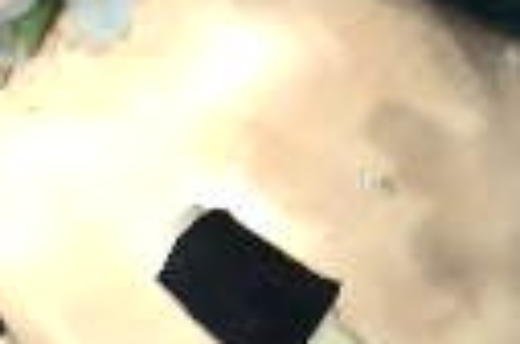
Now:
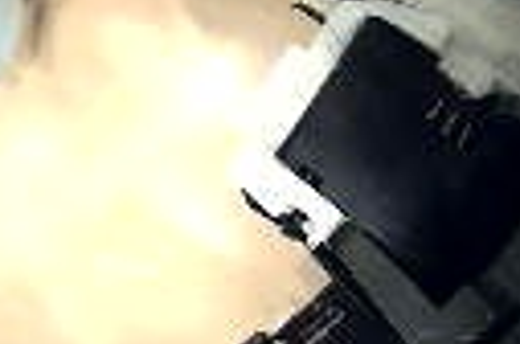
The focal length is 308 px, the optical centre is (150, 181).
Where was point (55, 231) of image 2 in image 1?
[142, 168]
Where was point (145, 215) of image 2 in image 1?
[225, 137]
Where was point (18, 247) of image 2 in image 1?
[104, 192]
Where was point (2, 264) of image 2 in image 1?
[85, 213]
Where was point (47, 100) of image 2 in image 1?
[136, 57]
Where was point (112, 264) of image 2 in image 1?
[196, 187]
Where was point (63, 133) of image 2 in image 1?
[152, 81]
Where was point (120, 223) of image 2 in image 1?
[204, 148]
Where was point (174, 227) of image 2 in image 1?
[249, 144]
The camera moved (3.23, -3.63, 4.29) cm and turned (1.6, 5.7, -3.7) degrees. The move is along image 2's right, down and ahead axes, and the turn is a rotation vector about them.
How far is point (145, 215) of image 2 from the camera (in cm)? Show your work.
In image 1: (225, 137)
Lens distortion: small
With the camera's turn undone = (225, 137) rotated by (-1.6, -5.7, 3.7) degrees = (195, 150)
Disparity in y = 150 − 215 = -65 px
Pixels from centre = 150 − 181 = -31 px
Depth = (focal length × move down − pixels from centre × move ahead) ÷ disparity = (308 × (-3.63) − (-31) × 4.29) ÷ (-65) = (-1118.04 − (-132.99)) ÷ (-65) = -985.05 ÷ (-65) = 15.2 cm
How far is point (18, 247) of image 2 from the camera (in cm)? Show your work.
In image 1: (104, 192)
Lens distortion: too large to triangulate
Depth by eye ≈ 22.0 cm
